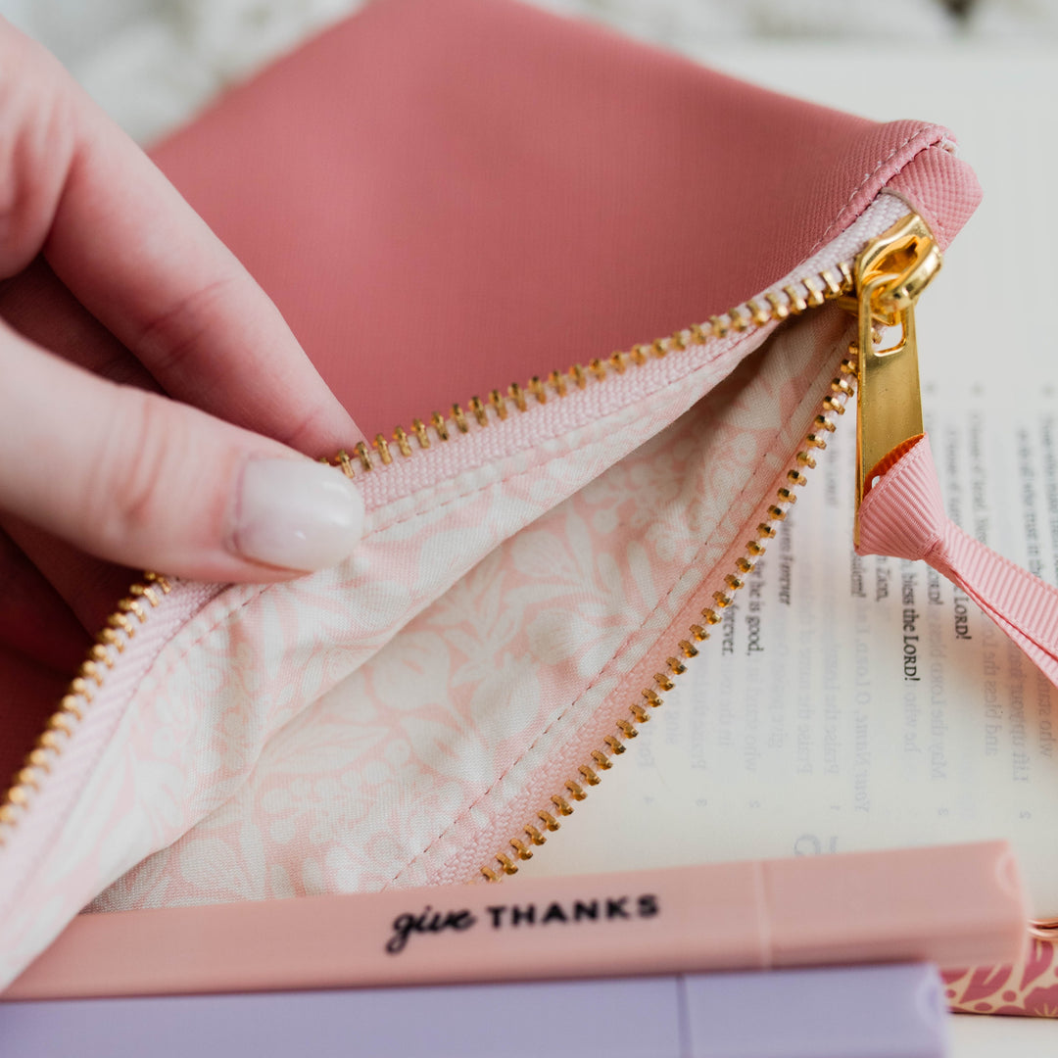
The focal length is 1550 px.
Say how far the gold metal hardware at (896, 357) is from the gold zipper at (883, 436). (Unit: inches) 0.3
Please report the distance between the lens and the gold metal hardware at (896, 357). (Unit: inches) 6.1
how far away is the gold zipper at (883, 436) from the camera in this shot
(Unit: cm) 15.7
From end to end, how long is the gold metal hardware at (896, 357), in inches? 1.3
